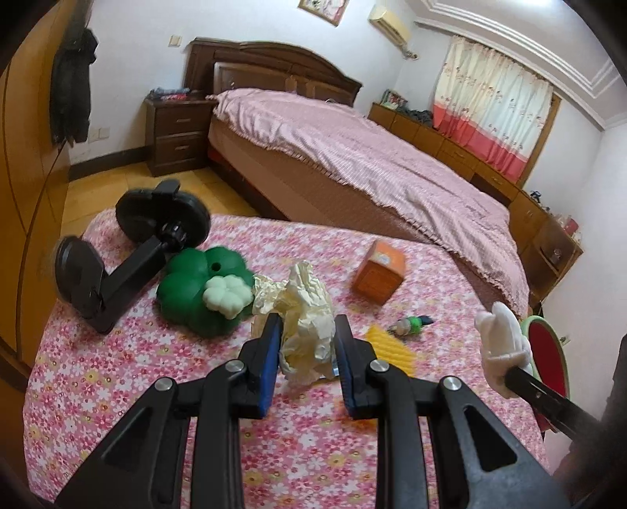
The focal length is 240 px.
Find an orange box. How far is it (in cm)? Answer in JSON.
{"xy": [379, 276], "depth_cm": 24.0}
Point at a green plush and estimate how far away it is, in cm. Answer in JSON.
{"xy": [190, 269], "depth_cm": 19.0}
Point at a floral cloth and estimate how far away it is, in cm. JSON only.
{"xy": [310, 456], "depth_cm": 12.7}
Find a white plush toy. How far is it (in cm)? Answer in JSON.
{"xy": [506, 349], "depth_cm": 13.1}
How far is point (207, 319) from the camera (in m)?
0.168
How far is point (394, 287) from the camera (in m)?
0.241
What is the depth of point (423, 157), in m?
1.704
